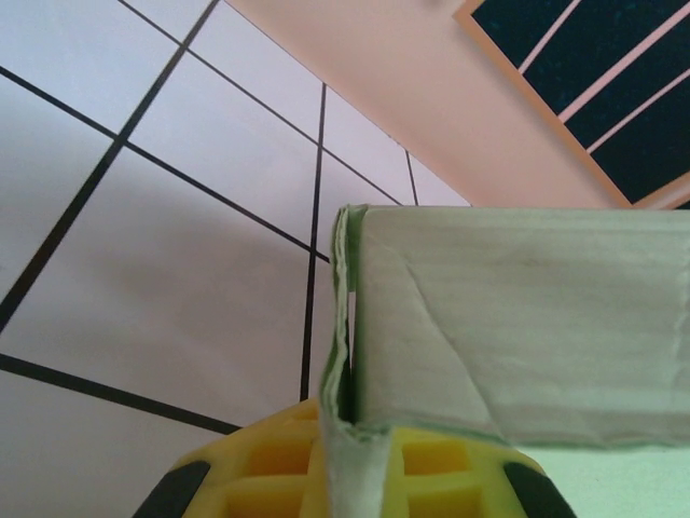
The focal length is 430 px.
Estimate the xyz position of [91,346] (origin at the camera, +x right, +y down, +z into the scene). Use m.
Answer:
(-0.073, 0.025, 0.123)

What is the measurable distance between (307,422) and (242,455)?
0.014 meters

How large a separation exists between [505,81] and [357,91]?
0.137 metres

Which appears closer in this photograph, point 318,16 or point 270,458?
point 270,458

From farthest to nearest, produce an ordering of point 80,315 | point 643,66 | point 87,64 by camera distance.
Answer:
point 643,66 > point 87,64 > point 80,315

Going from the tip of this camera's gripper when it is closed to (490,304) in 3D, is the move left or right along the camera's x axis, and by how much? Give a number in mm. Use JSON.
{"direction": "right", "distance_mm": 24}

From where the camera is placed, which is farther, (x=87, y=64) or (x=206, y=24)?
(x=206, y=24)

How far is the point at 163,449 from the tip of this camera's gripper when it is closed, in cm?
6.3

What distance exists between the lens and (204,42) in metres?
0.261

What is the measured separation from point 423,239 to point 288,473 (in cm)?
4.7

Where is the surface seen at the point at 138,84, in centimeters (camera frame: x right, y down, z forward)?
(-9.6, -8.3, 19.9)

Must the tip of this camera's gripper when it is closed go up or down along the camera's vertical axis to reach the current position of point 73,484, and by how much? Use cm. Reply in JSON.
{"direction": "down", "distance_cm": 2.0}

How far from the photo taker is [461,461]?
66mm

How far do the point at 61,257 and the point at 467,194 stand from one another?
0.415 meters

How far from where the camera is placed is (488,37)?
0.366 meters

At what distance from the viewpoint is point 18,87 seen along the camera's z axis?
154 millimetres

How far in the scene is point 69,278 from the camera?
130 mm

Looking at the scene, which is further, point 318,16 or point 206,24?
point 318,16

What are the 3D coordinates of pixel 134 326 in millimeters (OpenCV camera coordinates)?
(-67, 21, 135)

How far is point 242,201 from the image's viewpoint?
0.671ft

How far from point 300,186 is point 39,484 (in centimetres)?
18.1

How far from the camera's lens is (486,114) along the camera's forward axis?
1.363ft

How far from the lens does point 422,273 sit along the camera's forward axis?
0.075 m

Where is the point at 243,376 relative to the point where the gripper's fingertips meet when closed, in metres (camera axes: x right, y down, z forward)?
(-0.037, 0.007, 0.059)

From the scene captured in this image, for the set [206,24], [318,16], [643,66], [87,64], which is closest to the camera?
[87,64]

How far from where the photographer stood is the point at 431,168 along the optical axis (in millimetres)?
429

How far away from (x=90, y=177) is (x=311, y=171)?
0.134 meters
